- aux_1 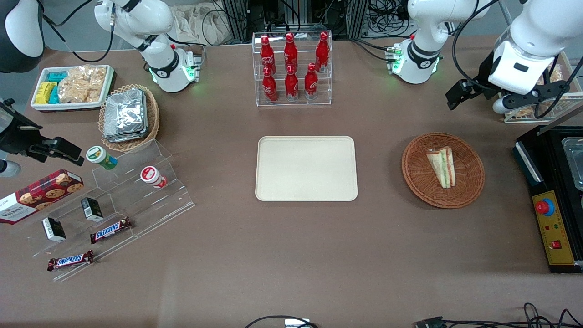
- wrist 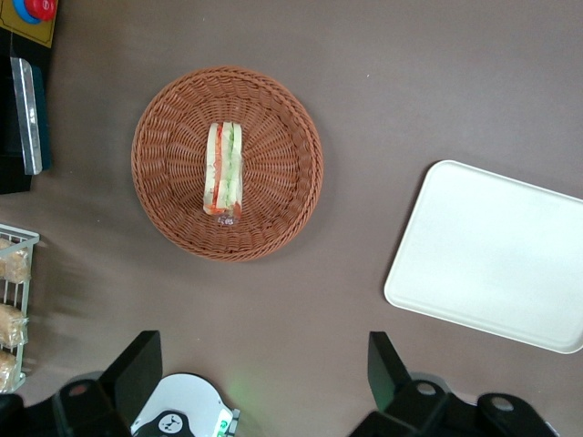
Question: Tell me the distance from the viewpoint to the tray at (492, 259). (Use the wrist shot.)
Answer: About 605 millimetres.

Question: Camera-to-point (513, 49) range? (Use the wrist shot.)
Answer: About 533 millimetres.

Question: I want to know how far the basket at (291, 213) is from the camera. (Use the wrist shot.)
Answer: About 569 millimetres.

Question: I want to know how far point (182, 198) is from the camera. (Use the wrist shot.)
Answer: About 594 millimetres.

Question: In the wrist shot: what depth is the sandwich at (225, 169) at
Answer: About 497 millimetres.

